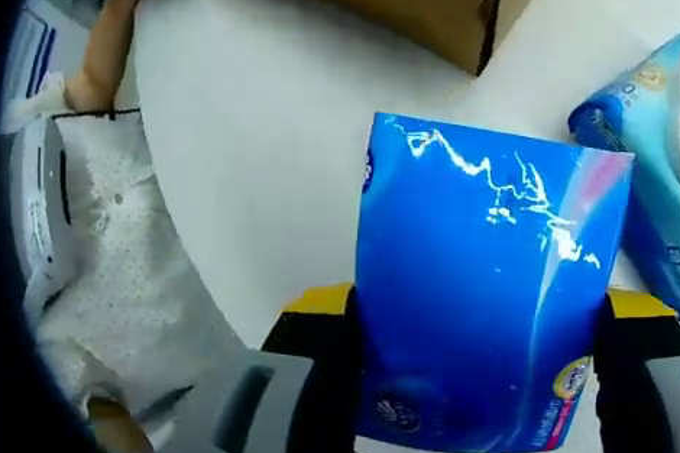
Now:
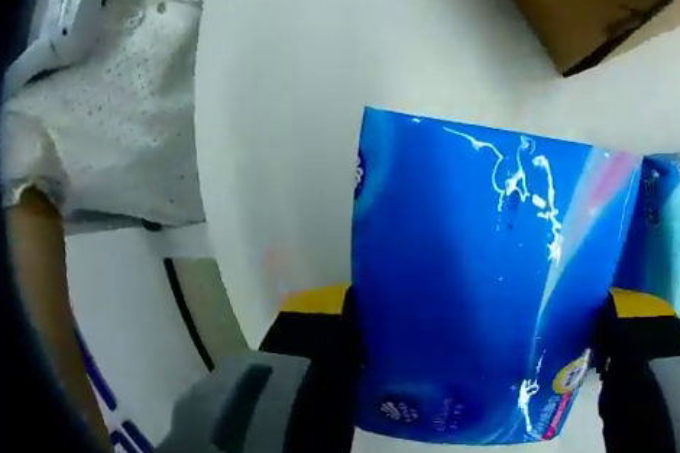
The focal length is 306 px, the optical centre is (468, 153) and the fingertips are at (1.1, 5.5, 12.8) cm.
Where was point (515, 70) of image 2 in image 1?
[428, 92]
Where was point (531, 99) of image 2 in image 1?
[456, 107]
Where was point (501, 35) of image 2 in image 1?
[401, 69]
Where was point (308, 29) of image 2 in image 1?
[249, 148]
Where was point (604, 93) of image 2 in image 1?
[521, 69]
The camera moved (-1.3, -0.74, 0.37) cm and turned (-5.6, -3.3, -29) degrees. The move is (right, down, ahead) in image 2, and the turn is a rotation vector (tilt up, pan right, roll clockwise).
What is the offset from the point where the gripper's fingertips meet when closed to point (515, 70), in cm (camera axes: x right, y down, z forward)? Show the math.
Same point in image 1: (428, 92)
Lens distortion: too large to triangulate
Depth by eye ≈ 14.4 cm
Right of the camera ≈ 2.3 cm
Down from the camera ≈ -4.1 cm
Offset = (right, down, depth) - fingertips = (2.3, -4.1, 14.4) - (1.1, 5.5, 12.8) = (1.2, -9.6, 1.6) cm
Would closing now pinch that exact spot? no
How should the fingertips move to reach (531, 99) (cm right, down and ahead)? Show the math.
Same point in image 1: (456, 107)
Lens distortion: too large to triangulate
Depth by eye ≈ 14.4 cm
Right of the camera = (x - centre x) · depth / focal length = (531 - 468) · 14.4 / 306 = 3.0 cm
Down from the camera = (y - centre y) · depth / focal length = (99 - 153) · 14.4 / 306 = -2.5 cm
Offset = (right, down, depth) - fingertips = (3.0, -2.5, 14.4) - (1.1, 5.5, 12.8) = (1.9, -8.0, 1.6) cm
Would closing now pinch that exact spot? no
